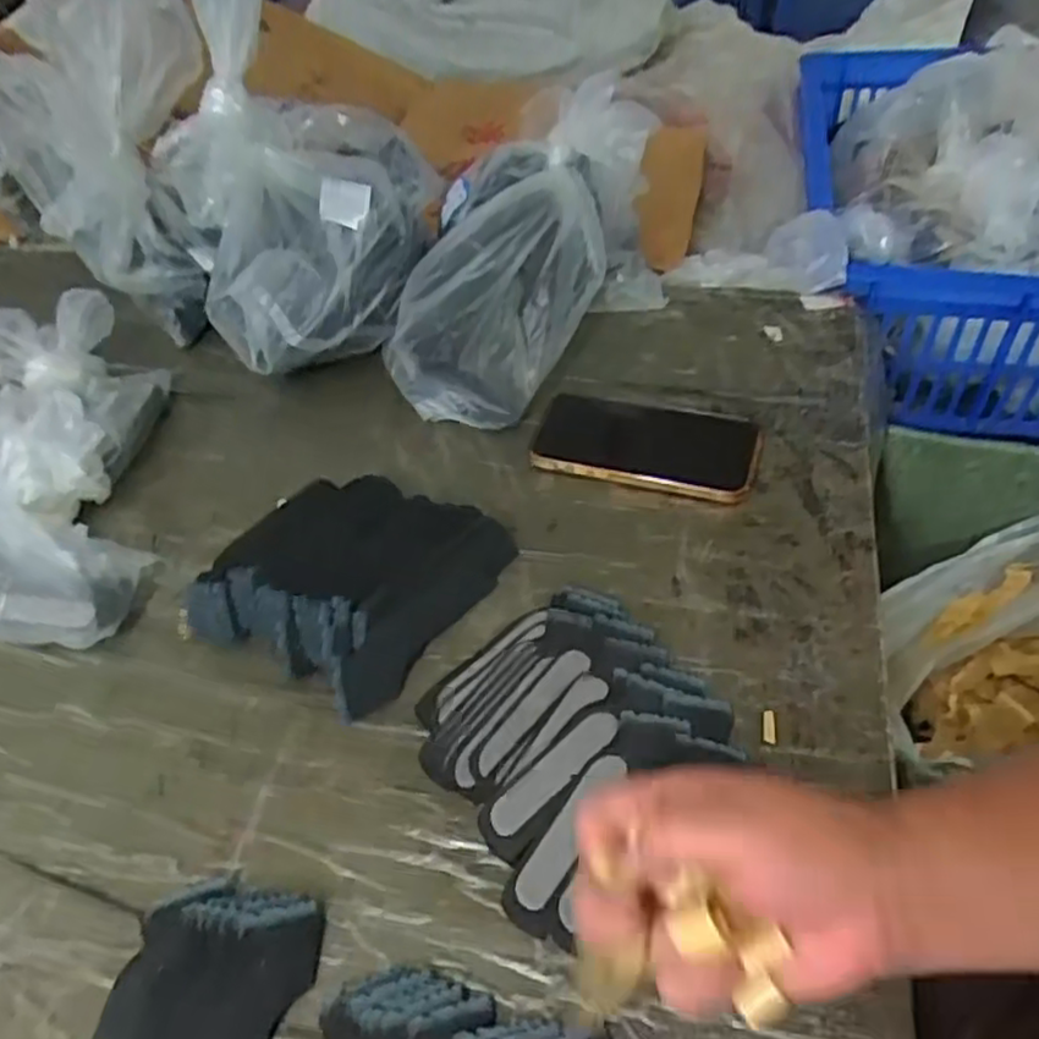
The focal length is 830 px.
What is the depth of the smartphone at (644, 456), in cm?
57.1
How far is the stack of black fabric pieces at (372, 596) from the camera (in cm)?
49.9
